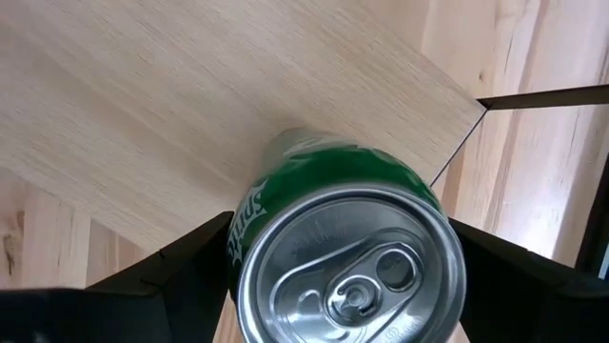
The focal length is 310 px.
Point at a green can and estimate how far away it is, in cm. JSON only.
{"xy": [332, 191], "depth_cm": 6.6}
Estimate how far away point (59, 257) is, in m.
0.227
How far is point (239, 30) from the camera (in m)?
0.177
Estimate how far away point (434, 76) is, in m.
0.193
